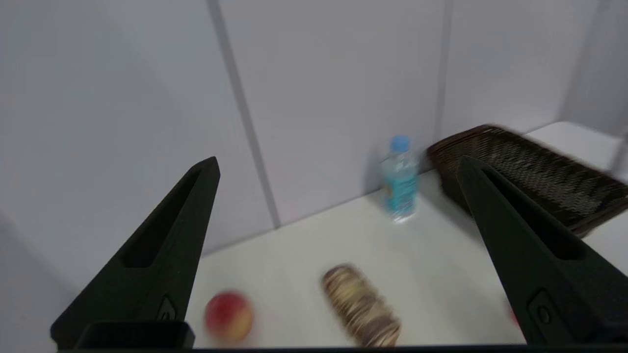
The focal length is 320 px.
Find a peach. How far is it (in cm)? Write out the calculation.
Position in the image: (229, 309)
Endpoints: (205, 317), (252, 317)
Apparent size = 252 − 205 = 47 px
Physical size ≈ 6.9 cm
Depth = focal length × physical size / apparent size = 320 × 6.9 / 47 = 47.0 cm
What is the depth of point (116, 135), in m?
0.47
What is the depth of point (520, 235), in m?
0.08
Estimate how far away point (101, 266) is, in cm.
58.0
